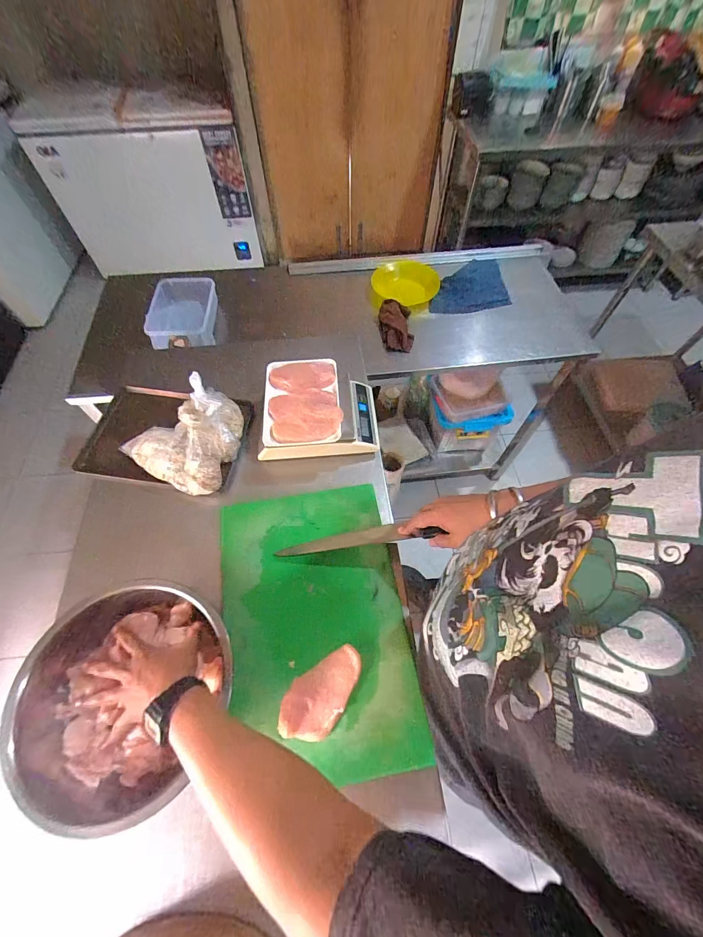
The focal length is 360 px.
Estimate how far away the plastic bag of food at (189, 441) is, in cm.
71.1
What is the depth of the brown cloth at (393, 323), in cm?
110.1
